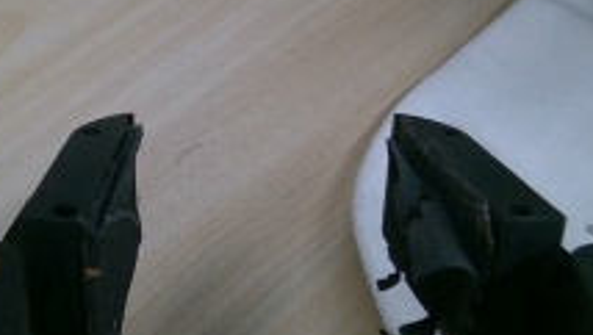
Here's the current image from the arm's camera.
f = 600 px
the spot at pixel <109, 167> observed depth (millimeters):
74
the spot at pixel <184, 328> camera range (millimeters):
128
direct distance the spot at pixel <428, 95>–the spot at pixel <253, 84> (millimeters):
48
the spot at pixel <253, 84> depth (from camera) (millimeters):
162
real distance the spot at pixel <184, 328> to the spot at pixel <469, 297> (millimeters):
70
